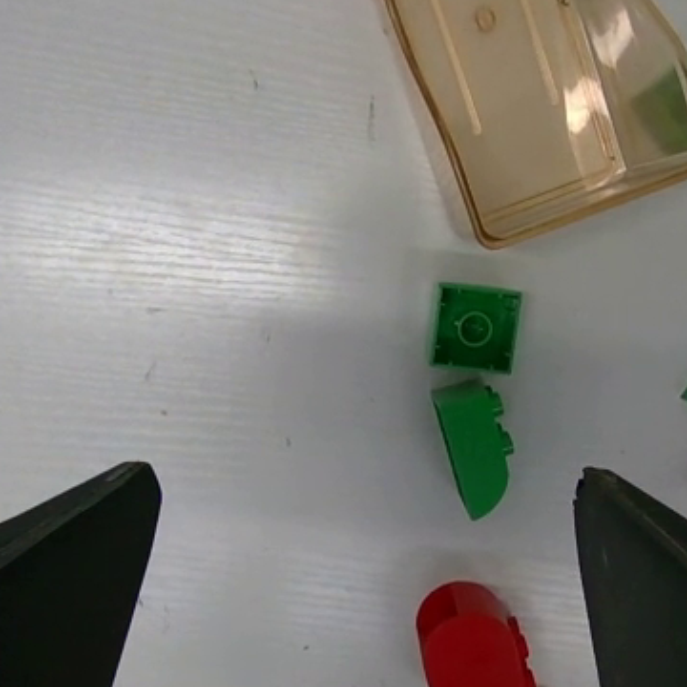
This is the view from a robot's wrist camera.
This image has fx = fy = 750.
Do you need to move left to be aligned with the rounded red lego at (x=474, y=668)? No
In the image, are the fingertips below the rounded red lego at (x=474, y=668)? No.
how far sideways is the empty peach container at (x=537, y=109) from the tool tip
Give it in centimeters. Maybe 6.4 centimetres right.
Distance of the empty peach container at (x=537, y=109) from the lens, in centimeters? About 28.8 centimetres.
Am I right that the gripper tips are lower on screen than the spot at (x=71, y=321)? Yes.
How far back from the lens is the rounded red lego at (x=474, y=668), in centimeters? Depth: 29.6 centimetres.
